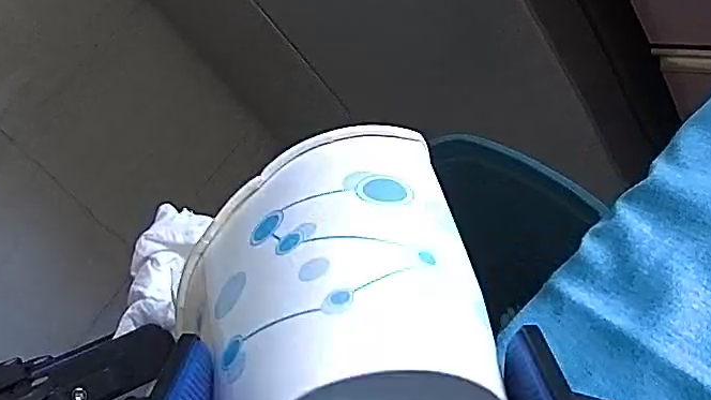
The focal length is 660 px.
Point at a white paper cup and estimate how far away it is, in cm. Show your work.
Position in the image: (329, 292)
Endpoints: (215, 386), (482, 303)
Size in pixels = √((482 - 215)² + (386 - 303)²) = 280 px
Actual size ≈ 4.9 cm
Depth = focal length × actual size / size in pixels = 660 × 4.9 / 280 = 11.6 cm
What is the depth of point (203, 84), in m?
1.431
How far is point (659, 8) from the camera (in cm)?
62.4
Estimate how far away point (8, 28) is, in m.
1.184
